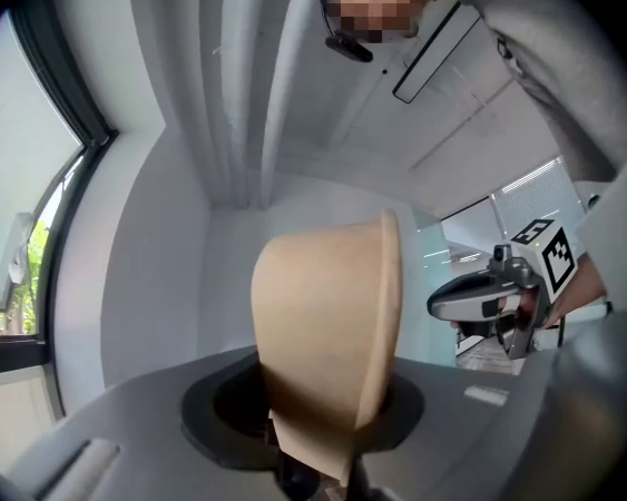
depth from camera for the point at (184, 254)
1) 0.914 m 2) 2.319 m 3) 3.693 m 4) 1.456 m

1

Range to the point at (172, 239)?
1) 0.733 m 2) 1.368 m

1

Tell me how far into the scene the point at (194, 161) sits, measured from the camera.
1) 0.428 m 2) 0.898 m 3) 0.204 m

2

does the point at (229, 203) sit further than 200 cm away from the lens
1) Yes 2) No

2

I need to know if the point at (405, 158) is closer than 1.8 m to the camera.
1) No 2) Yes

1

